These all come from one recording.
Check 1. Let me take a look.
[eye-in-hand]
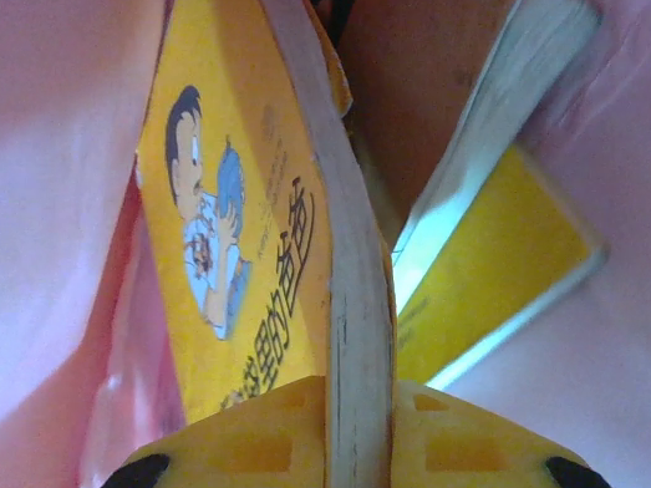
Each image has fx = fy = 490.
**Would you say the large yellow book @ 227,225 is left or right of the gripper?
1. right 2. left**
2

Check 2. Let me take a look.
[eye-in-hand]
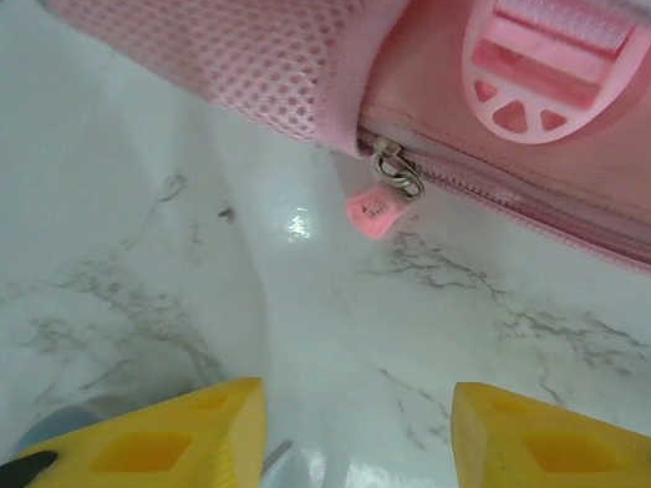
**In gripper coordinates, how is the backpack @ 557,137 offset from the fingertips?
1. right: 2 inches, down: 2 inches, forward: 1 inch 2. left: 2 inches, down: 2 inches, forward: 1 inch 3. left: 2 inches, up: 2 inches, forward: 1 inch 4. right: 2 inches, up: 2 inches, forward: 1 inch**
4

